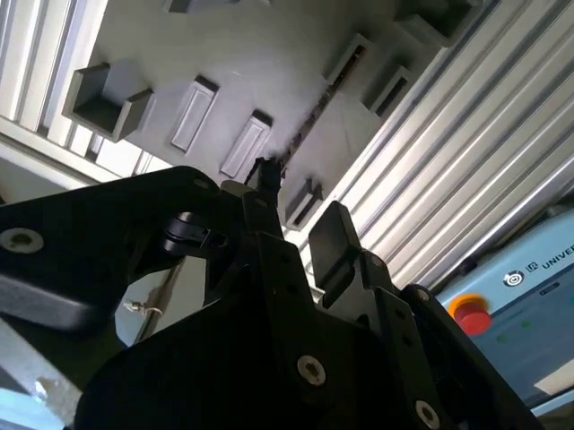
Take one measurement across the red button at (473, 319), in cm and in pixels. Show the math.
Physical span ≈ 3.1 cm
Opposite edges: (462, 302), (482, 332)
Span in pixels = sqrt((482 - 462)^2 + (332 - 302)^2) = 36 px
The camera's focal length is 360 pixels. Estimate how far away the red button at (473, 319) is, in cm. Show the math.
Distance from the camera = focal length * physical span / span in pixels = 360 * 3.1 / 36 = 31.0 cm
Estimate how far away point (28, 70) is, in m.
0.261
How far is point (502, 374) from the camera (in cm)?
38.2
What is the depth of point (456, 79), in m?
0.261
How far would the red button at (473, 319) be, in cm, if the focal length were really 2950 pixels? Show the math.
Distance from the camera = focal length * physical span / span in pixels = 2950 * 3.1 / 36 = 254.0 cm
